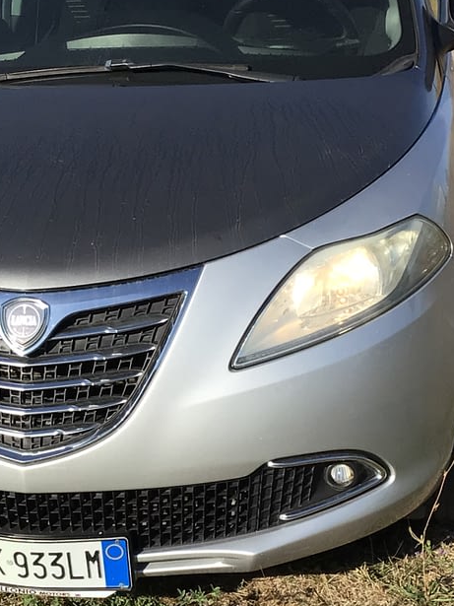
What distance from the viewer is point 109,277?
2.24 metres

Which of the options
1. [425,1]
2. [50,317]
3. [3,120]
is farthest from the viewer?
[425,1]

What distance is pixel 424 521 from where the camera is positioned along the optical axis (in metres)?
2.95

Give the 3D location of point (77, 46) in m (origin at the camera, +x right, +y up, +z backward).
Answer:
(-0.43, 0.74, -3.27)

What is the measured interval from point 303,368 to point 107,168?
676 millimetres

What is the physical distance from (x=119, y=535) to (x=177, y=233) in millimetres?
632

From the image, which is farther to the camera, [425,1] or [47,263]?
[425,1]

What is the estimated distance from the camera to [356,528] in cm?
243

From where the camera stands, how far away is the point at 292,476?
2.35 meters

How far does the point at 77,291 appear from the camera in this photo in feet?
7.32

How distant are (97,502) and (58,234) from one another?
0.56 meters

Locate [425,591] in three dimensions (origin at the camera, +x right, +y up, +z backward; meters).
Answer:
(0.48, -0.70, -2.78)

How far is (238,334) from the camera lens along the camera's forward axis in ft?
7.26

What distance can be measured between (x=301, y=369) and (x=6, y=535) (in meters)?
0.72

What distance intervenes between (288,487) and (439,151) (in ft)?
2.94

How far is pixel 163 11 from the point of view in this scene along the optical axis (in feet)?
11.0

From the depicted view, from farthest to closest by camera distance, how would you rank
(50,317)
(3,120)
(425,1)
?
1. (425,1)
2. (3,120)
3. (50,317)

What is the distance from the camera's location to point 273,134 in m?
2.66

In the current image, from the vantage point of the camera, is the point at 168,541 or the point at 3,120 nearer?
the point at 168,541

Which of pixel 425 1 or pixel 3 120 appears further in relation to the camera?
pixel 425 1

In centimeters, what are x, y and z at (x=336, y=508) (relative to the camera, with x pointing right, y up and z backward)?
(23, -43, -240)

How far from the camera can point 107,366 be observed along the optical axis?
7.27 feet

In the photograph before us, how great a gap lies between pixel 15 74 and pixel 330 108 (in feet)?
3.09
